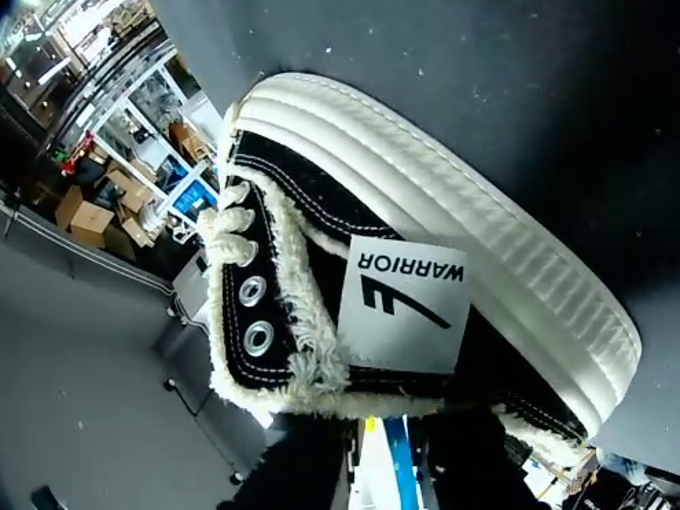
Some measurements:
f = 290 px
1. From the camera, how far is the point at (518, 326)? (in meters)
Looks like 0.066 m.
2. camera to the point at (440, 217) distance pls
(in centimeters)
It's roughly 8.0 cm from the lens.
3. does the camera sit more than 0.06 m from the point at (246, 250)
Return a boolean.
true
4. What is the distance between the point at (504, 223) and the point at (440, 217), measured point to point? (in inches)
Around 0.8 in, point to point.
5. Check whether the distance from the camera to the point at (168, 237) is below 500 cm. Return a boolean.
true
